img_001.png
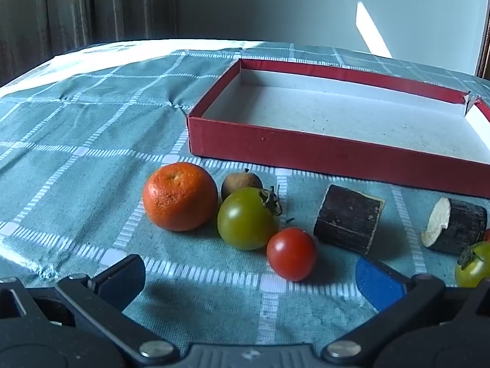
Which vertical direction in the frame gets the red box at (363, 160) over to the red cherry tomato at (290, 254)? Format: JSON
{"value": "down"}
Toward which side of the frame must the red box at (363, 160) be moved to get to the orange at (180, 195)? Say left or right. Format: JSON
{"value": "left"}
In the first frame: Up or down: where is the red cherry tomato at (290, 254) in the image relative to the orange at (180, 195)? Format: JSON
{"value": "down"}
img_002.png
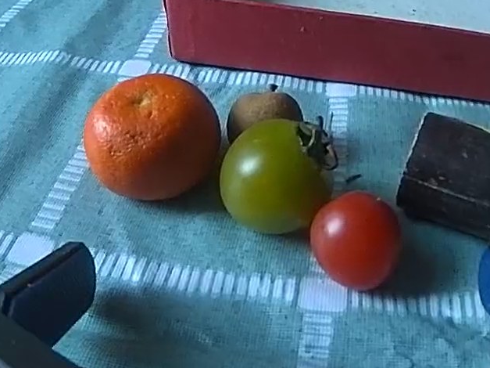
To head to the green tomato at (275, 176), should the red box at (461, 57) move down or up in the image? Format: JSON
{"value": "down"}
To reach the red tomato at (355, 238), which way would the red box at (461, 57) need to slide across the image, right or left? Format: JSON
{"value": "left"}
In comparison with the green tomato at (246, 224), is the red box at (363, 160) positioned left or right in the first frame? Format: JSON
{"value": "right"}
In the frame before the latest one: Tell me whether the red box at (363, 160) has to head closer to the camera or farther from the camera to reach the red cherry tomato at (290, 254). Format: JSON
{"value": "closer"}
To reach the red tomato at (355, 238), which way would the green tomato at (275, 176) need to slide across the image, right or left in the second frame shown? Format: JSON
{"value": "right"}
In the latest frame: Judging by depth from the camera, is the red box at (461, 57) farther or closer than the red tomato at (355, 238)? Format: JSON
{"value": "farther"}
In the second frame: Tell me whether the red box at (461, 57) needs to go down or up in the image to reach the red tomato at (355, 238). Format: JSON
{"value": "down"}
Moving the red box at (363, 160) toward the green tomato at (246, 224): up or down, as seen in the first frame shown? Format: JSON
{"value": "down"}
